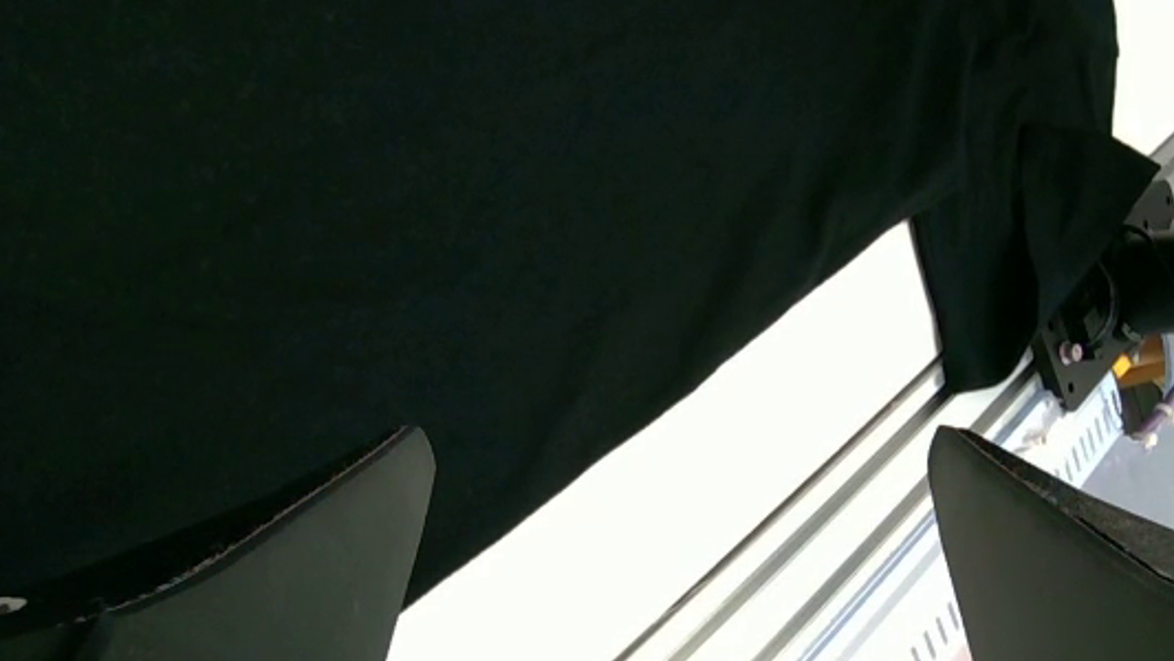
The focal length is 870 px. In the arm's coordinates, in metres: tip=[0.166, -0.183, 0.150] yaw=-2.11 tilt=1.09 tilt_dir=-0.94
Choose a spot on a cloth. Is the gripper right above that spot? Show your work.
Cloth: pixel (448, 120)
Going straight down, the gripper lands at: (398, 426)
Offset right in the picture ≈ 0.012 m
Offset up in the picture ≈ 0.097 m
Picture right, in the arm's axes = (cos(yaw), sin(yaw)) = (cos(-2.11), sin(-2.11)) = (-0.513, -0.858)
Picture up, in the arm's axes = (-sin(yaw), cos(yaw)) = (0.858, -0.513)
Move = offset right × picture right + offset up × picture up = 0.012 × (-0.513, -0.858) + 0.097 × (0.858, -0.513) = (0.077, -0.060) m
New position = tip + move = (0.166, -0.183) + (0.077, -0.060) = (0.243, -0.243) m
Length of the move = √(0.077² + (-0.060)²) = 0.098 m
Lined up (within 0.02 m)? 0.098 ≥ 0.02, so no
